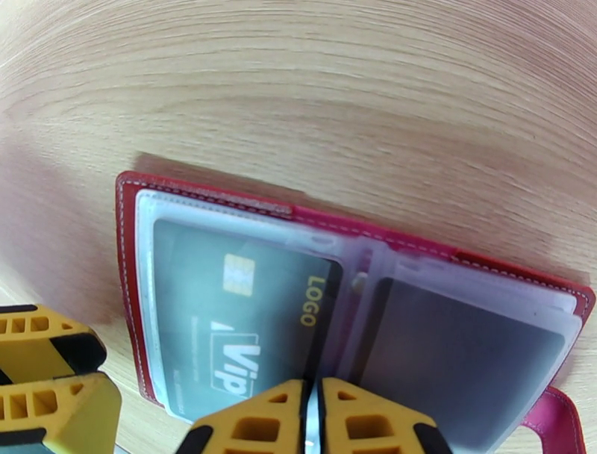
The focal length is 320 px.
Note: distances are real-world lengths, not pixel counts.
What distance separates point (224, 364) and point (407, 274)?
2.41 inches

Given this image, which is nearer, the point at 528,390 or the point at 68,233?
the point at 528,390

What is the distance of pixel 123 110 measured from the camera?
0.09 meters

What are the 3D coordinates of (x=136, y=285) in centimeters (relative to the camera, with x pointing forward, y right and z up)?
(9.1, -5.7, -1.7)

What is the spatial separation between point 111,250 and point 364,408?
10.2cm

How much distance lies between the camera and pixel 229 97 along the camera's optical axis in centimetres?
7.7

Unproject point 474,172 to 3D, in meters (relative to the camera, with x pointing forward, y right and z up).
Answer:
(0.069, 0.041, 0.015)

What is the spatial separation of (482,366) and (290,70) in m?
0.09

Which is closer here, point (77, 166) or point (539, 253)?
point (539, 253)

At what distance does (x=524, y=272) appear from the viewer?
0.224ft

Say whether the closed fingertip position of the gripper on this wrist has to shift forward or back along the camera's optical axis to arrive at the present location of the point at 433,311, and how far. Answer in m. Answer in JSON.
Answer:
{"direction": "back", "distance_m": 0.019}

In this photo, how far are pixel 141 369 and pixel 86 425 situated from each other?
0.148ft

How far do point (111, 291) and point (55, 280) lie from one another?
5.2 centimetres

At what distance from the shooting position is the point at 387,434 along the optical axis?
62 millimetres

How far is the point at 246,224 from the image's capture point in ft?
0.25

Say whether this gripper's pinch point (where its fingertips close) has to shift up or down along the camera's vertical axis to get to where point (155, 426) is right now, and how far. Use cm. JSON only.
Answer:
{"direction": "down", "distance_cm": 5.8}

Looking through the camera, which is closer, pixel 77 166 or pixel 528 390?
pixel 528 390

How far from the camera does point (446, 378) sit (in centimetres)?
7.5

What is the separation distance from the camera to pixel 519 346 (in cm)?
6.7

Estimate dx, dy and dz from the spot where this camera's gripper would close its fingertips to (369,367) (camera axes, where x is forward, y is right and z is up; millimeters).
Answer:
(-10, 14, 13)

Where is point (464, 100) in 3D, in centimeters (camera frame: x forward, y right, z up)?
(6.4, 3.8, 3.3)

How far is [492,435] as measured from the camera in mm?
76

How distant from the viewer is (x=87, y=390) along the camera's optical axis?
70 millimetres

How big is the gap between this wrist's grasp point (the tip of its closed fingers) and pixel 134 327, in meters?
0.07

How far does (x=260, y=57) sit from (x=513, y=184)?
7.3 cm
